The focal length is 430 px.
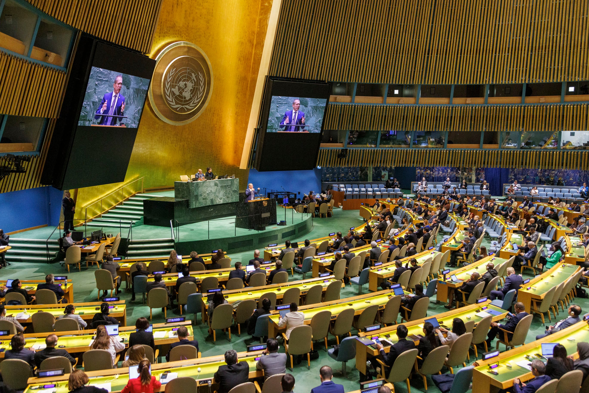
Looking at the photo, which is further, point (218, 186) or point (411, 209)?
point (411, 209)

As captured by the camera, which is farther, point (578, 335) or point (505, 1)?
point (505, 1)

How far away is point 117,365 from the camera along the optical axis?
22.1 ft

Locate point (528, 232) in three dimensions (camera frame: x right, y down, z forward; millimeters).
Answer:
(7930, 1214, 14617)

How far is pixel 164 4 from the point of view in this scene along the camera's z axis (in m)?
17.2

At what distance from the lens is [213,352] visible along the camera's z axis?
7453 millimetres

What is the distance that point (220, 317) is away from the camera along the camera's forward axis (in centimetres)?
759

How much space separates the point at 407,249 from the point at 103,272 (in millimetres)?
7920

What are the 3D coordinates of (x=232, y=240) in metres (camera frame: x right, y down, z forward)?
(-2.10, 1.49, 14.70)

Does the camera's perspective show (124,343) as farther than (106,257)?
No

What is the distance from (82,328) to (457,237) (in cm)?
1128

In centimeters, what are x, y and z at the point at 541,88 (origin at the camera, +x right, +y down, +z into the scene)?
(1590, -696, 2770)

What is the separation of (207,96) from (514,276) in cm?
1582

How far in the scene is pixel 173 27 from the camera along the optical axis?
17969mm

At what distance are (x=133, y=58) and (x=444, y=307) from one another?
42.2ft

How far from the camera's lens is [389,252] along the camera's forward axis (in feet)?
39.8

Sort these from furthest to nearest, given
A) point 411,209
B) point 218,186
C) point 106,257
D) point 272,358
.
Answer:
point 411,209 > point 218,186 > point 106,257 > point 272,358

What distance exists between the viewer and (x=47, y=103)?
508 inches

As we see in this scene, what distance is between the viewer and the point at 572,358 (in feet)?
17.4

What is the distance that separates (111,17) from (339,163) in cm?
1668

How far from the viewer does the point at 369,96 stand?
96.6 ft

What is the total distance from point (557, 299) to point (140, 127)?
15854mm

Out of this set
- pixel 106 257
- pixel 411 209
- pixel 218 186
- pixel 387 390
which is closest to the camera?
pixel 387 390
